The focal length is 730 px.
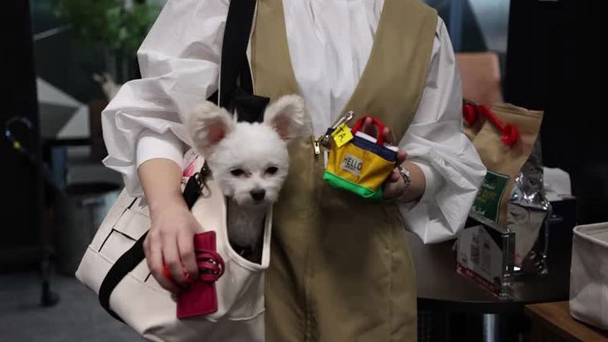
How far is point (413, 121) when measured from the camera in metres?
1.04

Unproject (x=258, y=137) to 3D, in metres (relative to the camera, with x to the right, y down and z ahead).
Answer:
(-0.05, -0.04, 0.88)

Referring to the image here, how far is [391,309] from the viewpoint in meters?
1.04

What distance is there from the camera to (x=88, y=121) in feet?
15.9

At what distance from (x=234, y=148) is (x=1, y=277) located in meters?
3.00

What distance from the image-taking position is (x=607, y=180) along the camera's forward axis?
2054 millimetres

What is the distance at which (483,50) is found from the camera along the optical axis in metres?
4.84

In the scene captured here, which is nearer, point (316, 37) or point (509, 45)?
point (316, 37)

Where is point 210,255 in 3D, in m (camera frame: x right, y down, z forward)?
(-0.10, 0.09, 0.80)

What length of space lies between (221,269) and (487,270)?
0.73m

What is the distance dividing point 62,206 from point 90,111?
0.78 m

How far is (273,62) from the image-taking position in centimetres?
94

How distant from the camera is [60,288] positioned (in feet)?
11.1

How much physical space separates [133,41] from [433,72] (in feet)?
12.0

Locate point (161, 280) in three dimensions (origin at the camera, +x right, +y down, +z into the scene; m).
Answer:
(-0.15, 0.12, 0.79)

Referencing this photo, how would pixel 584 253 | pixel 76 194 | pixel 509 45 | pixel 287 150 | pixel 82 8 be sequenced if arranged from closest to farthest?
1. pixel 287 150
2. pixel 584 253
3. pixel 509 45
4. pixel 76 194
5. pixel 82 8

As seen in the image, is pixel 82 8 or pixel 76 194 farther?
pixel 82 8

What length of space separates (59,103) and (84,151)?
39cm

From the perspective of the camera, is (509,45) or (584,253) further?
(509,45)

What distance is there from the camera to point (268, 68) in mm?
939

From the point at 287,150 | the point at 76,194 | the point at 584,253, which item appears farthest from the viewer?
the point at 76,194

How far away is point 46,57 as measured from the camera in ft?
16.0

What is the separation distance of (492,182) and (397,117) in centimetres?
58
